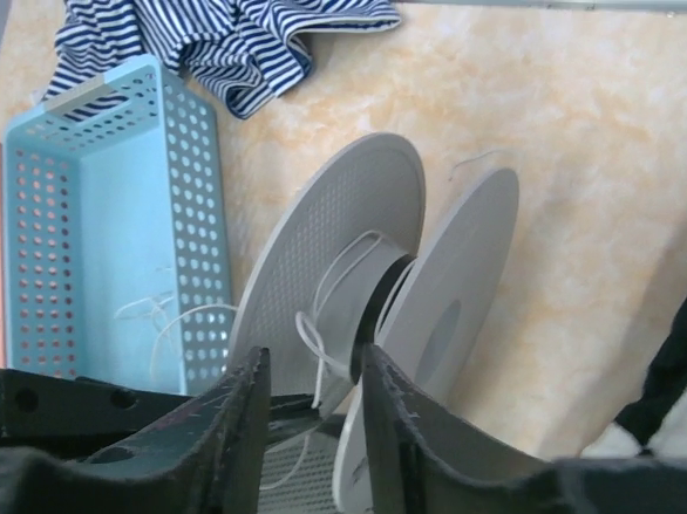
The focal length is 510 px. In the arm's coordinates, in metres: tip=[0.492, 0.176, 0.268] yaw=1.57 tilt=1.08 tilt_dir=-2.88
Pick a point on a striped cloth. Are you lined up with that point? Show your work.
Striped cloth: at (231, 40)
Going straight down, the gripper lands at: (423, 357)
Offset right in the image ≈ -0.201 m
Offset up in the image ≈ 0.296 m
Image right, in the arm's axes = (cos(yaw), sin(yaw)) = (cos(1.57), sin(1.57)) = (0.001, 1.000)
Image up, in the arm's axes = (-sin(yaw), cos(yaw)) = (-1.000, 0.001)
Move = offset right × image right + offset up × image up = -0.201 × (0.001, 1.000) + 0.296 × (-1.000, 0.001) = (-0.296, -0.201) m
Goal = tip + move = (0.492, 0.176) + (-0.296, -0.201) = (0.196, -0.025) m
Distance to move = √((-0.296)² + (-0.201)²) = 0.358 m
Lined up (within 0.02 m)? 0.358 ≥ 0.02, so no
